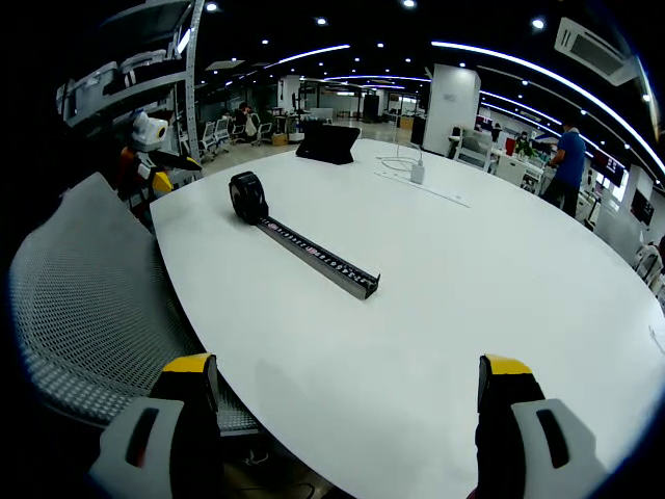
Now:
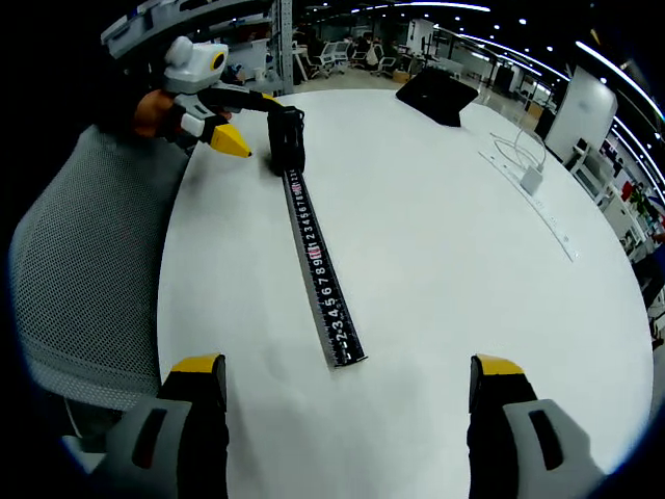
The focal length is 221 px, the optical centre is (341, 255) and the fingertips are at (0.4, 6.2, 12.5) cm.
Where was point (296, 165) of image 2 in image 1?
[263, 215]
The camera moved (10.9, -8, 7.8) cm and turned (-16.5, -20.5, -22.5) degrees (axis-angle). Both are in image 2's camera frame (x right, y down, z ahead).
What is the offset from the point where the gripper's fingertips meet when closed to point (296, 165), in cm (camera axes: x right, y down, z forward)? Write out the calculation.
Match in image 1: (263, 215)
Lens distortion: small
Without the rotation = (263, 215) rotated by (16.5, 20.5, 22.5) degrees = (375, 134)
Disparity in x = 375 - 296 = 79 px
Pixels from centre = 375 - 341 = 34 px
Depth = (focal length * move right - pixels from centre * move ahead) / disparity = (221 * 10.9 - 34 * 7.8) / 79 = (2408.9 - 265.2) / 79 = 2143.7 / 79 = 27.1 cm
Right of the camera: about -5.9 cm
Down from the camera: about -11.9 cm
From the fingertips = (right, down, depth) - fingertips = (-5.9, -11.9, 27.1) - (0.4, 6.2, 12.5) = (-6.3, -18.1, 14.6) cm
Is that point where the fingertips would close? no
